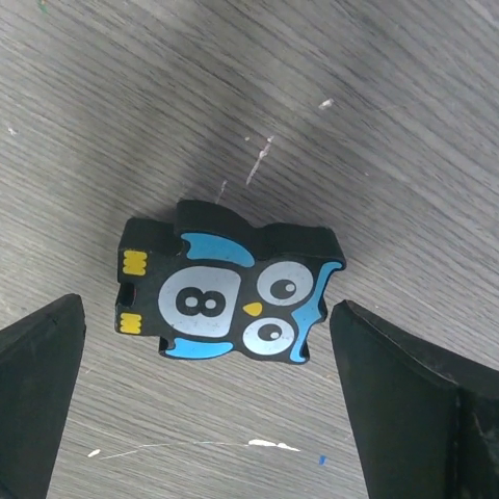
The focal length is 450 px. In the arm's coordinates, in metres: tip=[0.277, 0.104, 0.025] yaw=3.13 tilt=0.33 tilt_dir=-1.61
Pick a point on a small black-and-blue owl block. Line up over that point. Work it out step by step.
Small black-and-blue owl block: pixel (229, 296)
Where the gripper would land: (205, 309)
Offset right in the image ~ 0.007 m
Offset up in the image ~ 0.007 m
Image right, in the arm's axes = (cos(yaw), sin(yaw)) = (cos(3.13), sin(3.13)) = (-1.000, 0.012)
Image up, in the arm's axes = (-sin(yaw), cos(yaw)) = (-0.012, -1.000)
Move = offset right * image right + offset up * image up = 0.007 * (-1.000, 0.012) + 0.007 * (-0.012, -1.000) = (-0.007, -0.007) m
New position = tip + move = (0.277, 0.104) + (-0.007, -0.007) = (0.270, 0.097) m
Distance to move = sqrt((-0.007)**2 + (-0.007)**2) = 0.010 m
Lined up before moving (within 0.02 m)? 0.010 < 0.02, so yes
